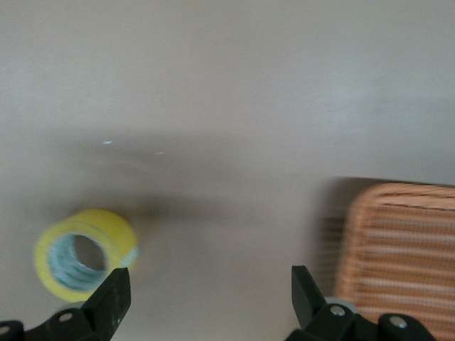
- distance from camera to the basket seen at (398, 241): 13 inches
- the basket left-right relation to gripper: right
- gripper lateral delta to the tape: left: 7 inches
